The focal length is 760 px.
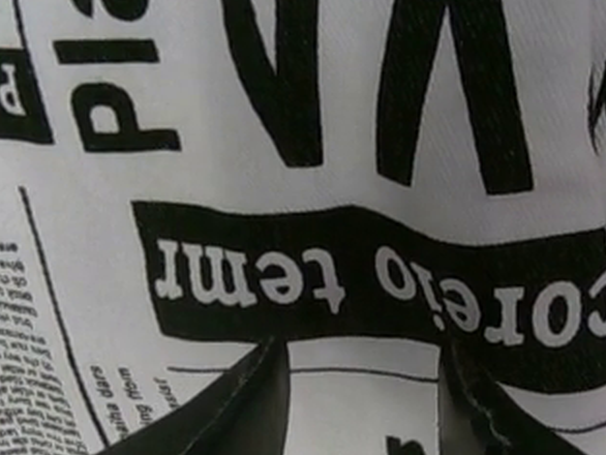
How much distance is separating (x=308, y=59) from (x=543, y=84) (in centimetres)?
4.0

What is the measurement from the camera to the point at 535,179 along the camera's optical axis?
4.99 inches

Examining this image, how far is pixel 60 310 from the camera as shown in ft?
0.598

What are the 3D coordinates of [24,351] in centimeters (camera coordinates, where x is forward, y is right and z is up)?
(19.4, -6.8, -3.1)

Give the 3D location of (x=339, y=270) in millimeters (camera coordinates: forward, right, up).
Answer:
(150, 7, -9)

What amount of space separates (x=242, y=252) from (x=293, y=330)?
2.0cm

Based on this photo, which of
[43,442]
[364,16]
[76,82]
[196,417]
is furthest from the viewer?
[43,442]

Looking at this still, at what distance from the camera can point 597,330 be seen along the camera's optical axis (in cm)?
13.5

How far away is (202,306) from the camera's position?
0.165 m

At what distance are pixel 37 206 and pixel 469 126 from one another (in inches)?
3.78

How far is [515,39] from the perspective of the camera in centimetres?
11.9

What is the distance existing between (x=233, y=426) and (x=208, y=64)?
7.0 centimetres

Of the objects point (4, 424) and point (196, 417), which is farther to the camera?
point (4, 424)

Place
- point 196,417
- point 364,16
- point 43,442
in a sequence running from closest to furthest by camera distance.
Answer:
point 196,417 → point 364,16 → point 43,442

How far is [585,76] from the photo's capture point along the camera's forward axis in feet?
0.393

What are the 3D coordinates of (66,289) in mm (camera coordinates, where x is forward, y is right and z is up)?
(178, -53, -14)

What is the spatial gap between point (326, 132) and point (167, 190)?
3.8 centimetres

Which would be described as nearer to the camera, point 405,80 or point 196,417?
point 196,417

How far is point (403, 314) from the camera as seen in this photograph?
15.0 centimetres

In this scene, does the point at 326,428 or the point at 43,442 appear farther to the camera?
the point at 43,442

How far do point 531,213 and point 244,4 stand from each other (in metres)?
0.060

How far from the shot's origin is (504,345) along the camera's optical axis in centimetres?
13.9

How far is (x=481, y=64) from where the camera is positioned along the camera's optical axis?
0.401 feet
